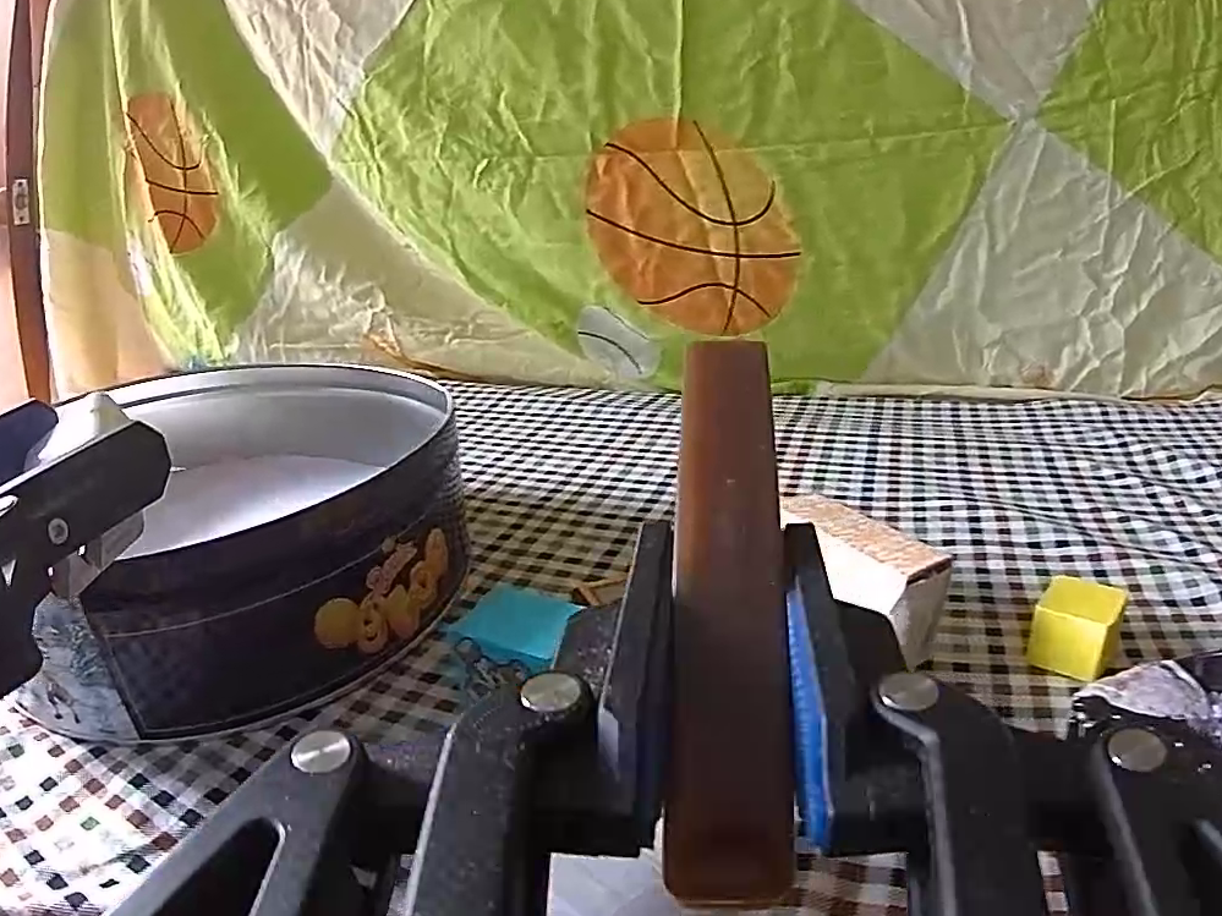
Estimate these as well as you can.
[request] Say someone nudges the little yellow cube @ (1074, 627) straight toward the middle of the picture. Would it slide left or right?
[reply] Left
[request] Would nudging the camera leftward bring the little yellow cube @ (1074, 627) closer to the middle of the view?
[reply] No
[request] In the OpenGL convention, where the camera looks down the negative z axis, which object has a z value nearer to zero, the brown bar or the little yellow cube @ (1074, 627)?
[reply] The brown bar
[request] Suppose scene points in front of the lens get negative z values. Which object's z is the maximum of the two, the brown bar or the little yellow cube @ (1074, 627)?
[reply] The brown bar
